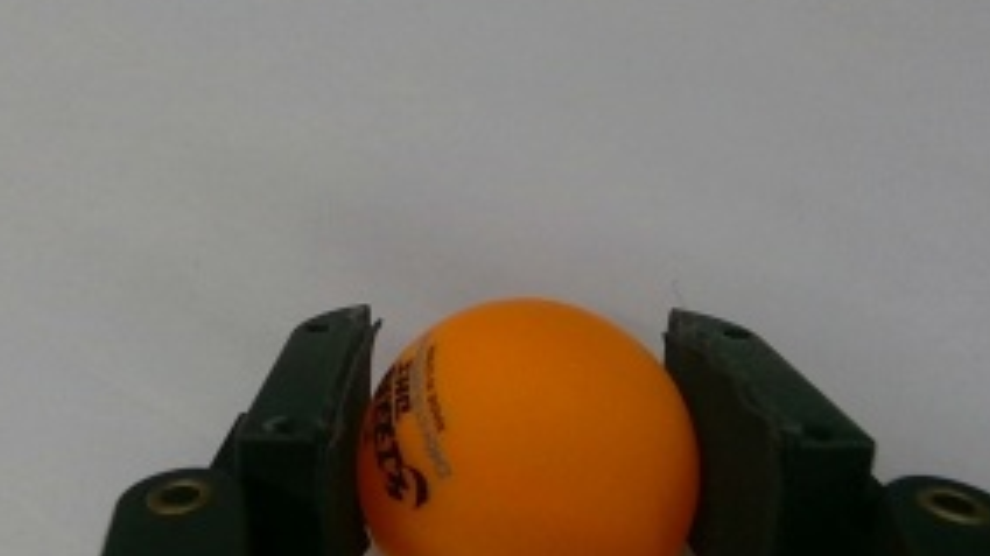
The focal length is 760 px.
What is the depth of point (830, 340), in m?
0.125
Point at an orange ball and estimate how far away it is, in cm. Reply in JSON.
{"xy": [529, 442], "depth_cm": 6.7}
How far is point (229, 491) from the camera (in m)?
0.067
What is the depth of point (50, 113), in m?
0.163
